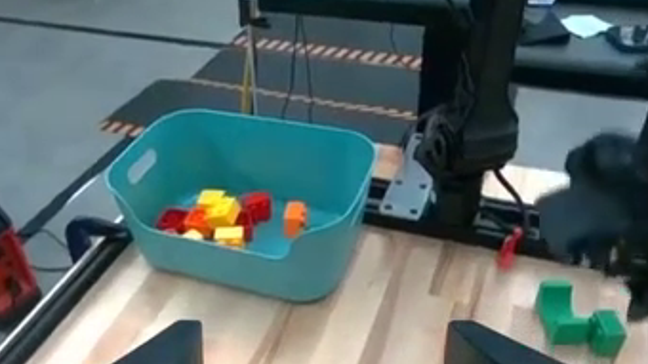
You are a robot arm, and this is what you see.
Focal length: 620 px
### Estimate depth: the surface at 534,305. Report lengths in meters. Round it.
0.66 m

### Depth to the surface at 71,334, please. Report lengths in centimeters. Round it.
62 cm

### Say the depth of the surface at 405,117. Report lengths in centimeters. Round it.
267 cm

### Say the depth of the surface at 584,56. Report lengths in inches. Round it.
40 in

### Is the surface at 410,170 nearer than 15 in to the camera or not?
nope

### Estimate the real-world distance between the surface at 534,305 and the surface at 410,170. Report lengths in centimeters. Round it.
25 cm

